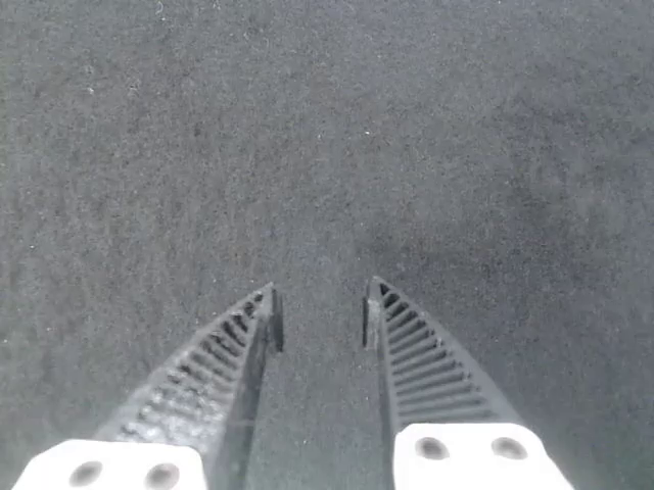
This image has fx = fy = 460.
**The tabletop at column 306, row 121 is how far from the camera?**
0.201 m.

**Is the gap between the camera and the point at column 239, row 77 smaller than 0.33 m?**
Yes.

**please estimate depth for the point at column 547, row 64**
0.203 m.

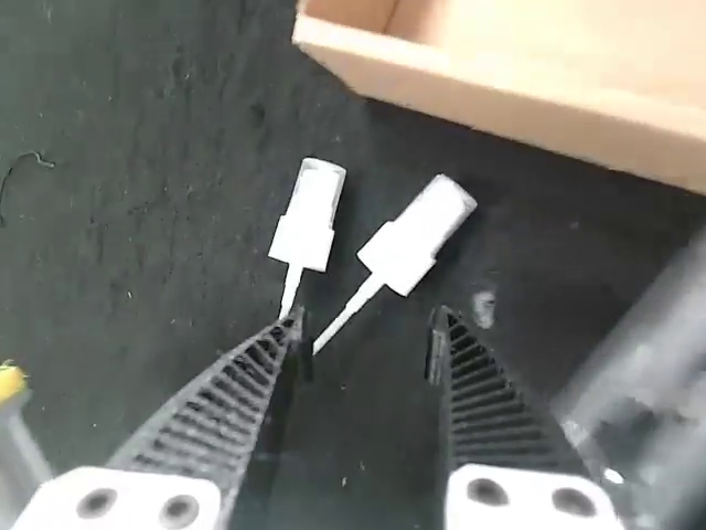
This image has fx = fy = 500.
**The point at column 512, row 448 is how far from the camera?**
0.090 m.

**Is the gap between the camera and the cardboard box at column 496, row 77 smaller than 0.3 m?**
Yes.

**please estimate depth for the point at column 435, row 277**
0.189 m.

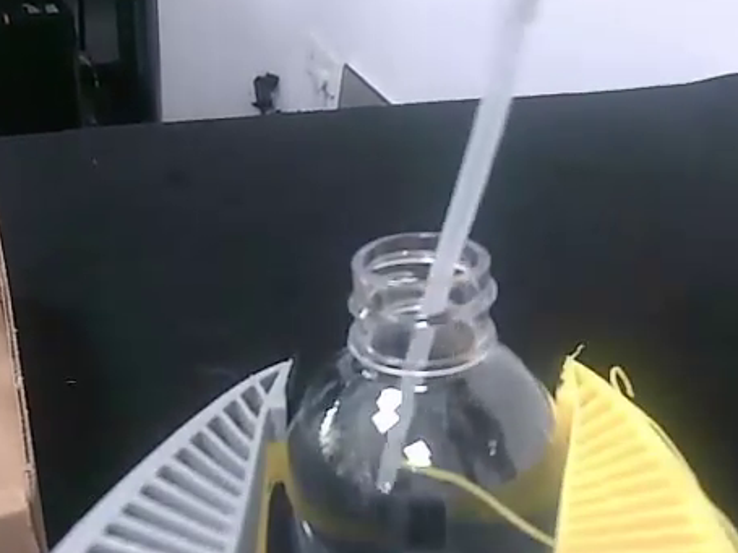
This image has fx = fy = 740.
**The open bottle at column 409, row 432 is how far from the camera?**
0.104 m.

**Is the gap between the camera and the point at column 245, row 245 smaller than 0.2 m?**
No.

**please estimate depth for the point at column 291, row 291**
0.379 m.

